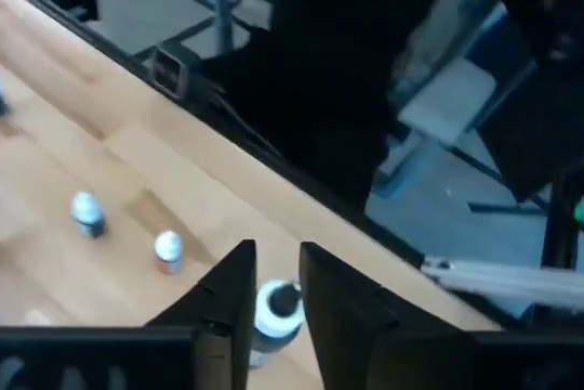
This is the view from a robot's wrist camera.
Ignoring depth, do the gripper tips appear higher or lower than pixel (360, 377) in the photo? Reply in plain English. The gripper tips are higher in the photo.
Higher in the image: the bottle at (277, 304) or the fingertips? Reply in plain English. In the image, the fingertips appear higher than the bottle at (277, 304).
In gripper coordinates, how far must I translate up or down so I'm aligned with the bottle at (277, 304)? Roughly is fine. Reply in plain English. It's 2 inches down.
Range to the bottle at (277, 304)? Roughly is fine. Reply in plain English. That's 7 inches.
